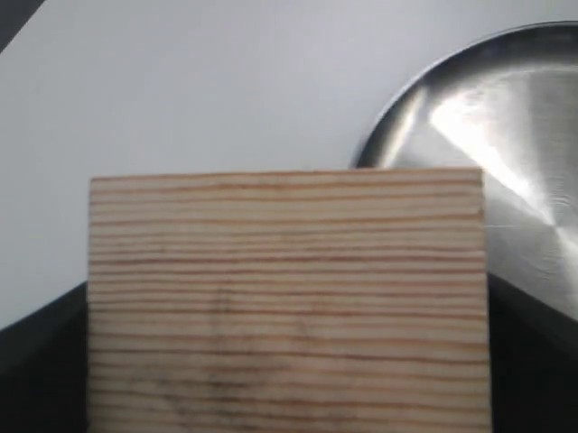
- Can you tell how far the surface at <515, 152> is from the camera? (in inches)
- 11.2 inches, roughly.
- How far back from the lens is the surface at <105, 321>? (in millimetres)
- About 86 millimetres from the camera.
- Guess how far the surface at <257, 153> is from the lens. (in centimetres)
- The surface at <257, 153> sits about 33.0 centimetres away.
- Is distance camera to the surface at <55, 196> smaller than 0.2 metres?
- No
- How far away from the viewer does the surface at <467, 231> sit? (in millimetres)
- 77 millimetres.
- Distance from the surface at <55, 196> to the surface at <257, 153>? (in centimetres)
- ~17.4 centimetres
